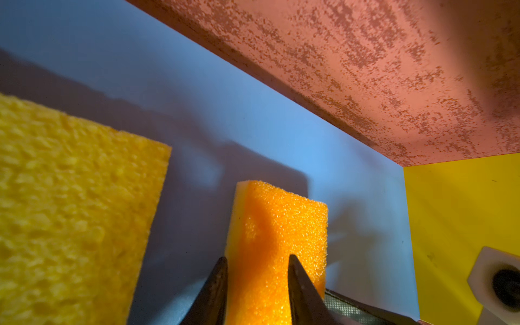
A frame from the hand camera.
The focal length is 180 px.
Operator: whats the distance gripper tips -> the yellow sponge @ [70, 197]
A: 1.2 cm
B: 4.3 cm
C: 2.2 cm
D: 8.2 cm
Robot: D
